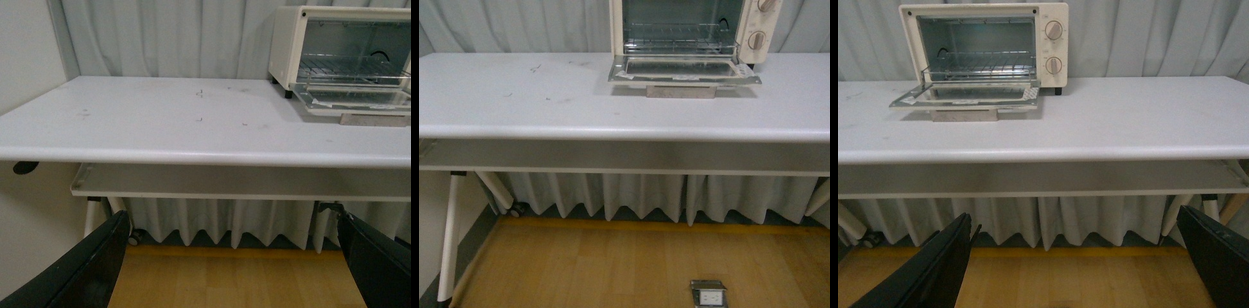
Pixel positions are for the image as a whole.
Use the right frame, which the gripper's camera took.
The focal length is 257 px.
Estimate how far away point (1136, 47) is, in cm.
70.2
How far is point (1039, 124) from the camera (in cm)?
51.7
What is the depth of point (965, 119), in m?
0.53
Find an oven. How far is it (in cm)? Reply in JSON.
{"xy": [1050, 45], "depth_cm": 61.8}
